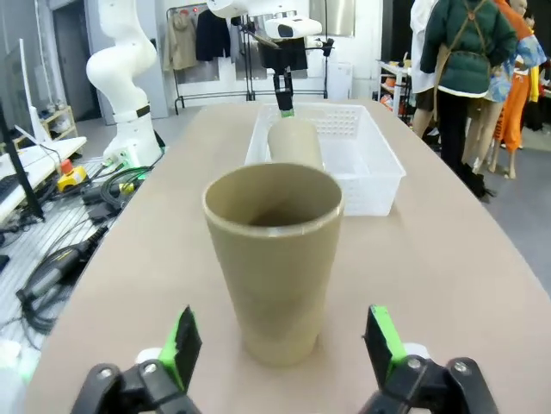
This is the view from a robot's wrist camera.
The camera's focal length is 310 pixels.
### Give me the depth of point (327, 25). Give it in m. Format: JSON
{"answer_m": 3.424}

### At what distance from the camera does the upright cup at (275, 251) appear? Give it in m. Format: JSON
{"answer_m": 0.158}

### Give me the depth of point (512, 201). Give it in m. Format: JSON
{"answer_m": 1.995}

### Based on this photo, what's the distance between point (327, 25) and the upright cup at (275, 251)? Give it in m. Format: JSON
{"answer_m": 4.119}

### what depth is the basket at (374, 177) at
Give it in m. Format: JSON
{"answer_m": 0.380}

